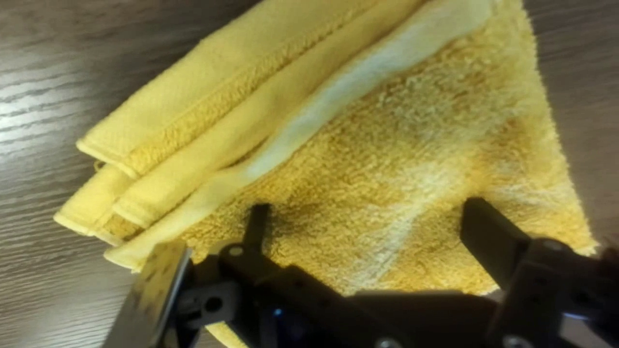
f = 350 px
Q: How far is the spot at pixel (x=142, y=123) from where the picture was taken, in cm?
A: 12.8 cm
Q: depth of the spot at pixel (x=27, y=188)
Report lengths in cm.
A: 15.6 cm
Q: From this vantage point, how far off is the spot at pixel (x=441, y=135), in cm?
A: 13.7 cm
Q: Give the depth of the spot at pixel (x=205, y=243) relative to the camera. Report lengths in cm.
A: 15.2 cm
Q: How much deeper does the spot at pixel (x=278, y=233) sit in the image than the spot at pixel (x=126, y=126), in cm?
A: 2.8 cm
